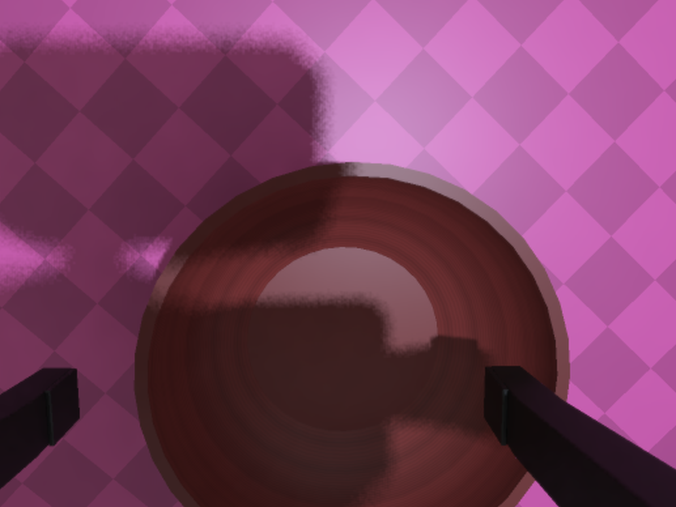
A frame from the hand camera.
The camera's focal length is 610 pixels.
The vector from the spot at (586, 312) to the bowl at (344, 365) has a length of 0.071 metres.
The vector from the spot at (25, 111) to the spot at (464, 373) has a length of 0.138 metres.
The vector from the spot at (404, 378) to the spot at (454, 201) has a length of 0.060 metres.
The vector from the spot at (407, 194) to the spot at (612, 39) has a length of 0.075 metres.
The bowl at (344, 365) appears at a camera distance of 0.173 metres.
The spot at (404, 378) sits 0.175 metres from the camera.
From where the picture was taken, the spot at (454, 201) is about 0.138 metres away.
